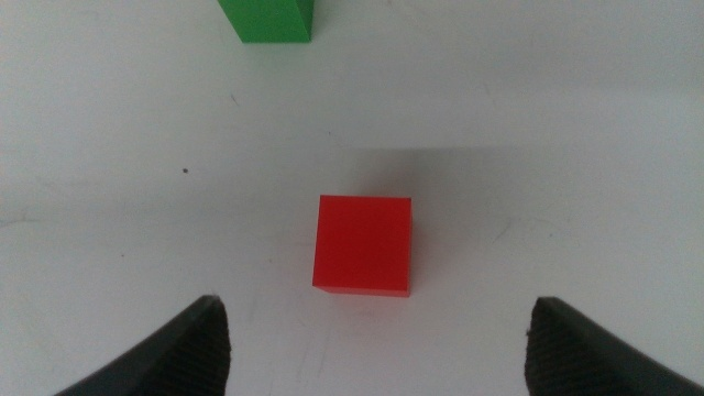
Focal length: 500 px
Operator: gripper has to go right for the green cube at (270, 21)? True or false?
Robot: False
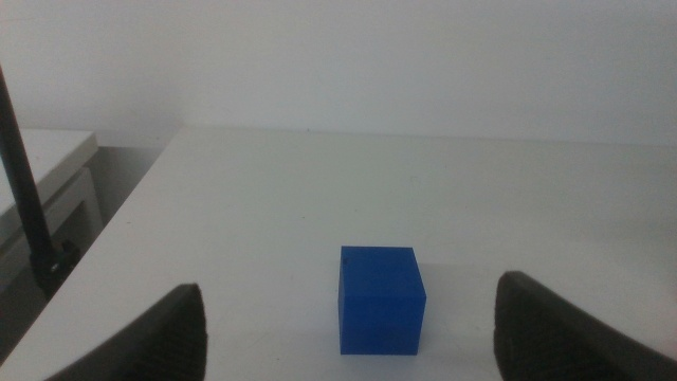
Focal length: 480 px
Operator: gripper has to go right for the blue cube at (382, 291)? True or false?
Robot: True
